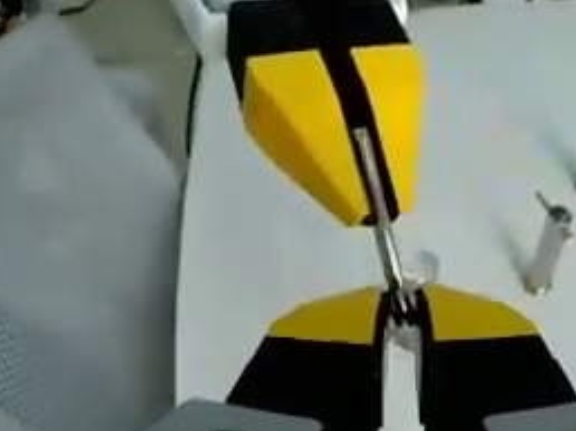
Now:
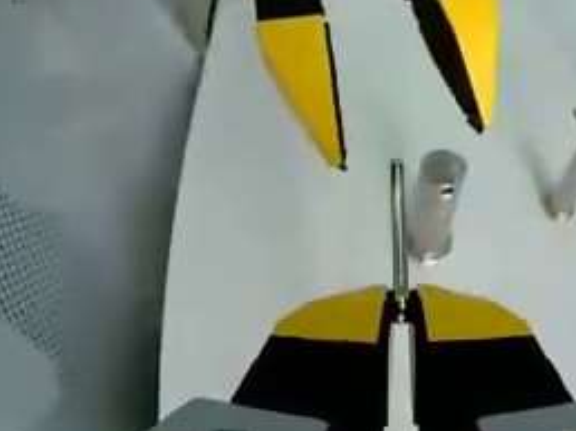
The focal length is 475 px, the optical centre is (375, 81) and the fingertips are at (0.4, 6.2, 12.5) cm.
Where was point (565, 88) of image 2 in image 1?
[530, 165]
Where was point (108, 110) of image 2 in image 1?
[96, 227]
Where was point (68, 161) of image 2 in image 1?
[65, 279]
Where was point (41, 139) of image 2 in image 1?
[38, 258]
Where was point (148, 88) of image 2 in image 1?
[133, 205]
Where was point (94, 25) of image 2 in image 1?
[75, 144]
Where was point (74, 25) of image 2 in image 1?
[57, 145]
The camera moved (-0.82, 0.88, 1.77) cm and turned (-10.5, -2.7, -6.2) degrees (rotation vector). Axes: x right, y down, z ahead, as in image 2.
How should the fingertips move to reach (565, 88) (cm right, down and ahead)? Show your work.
In image 1: (530, 165)
Lens distortion: too large to triangulate
Depth ~ 33.3 cm
Right of the camera ~ 14.1 cm
Down from the camera ~ 0.5 cm
From the fingertips = (right, down, depth) - fingertips = (14.1, 0.5, 33.3) - (0.4, 6.2, 12.5) = (13.7, -5.7, 20.8) cm
Between the fingers? no
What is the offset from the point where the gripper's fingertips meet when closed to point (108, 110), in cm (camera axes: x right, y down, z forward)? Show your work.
In image 1: (96, 227)
Lens distortion: too large to triangulate
Depth ~ 24.6 cm
Right of the camera ~ -15.7 cm
Down from the camera ~ 1.7 cm
From the fingertips = (right, down, depth) - fingertips = (-15.7, 1.7, 24.6) - (0.4, 6.2, 12.5) = (-16.1, -4.5, 12.1) cm
Between the fingers? no
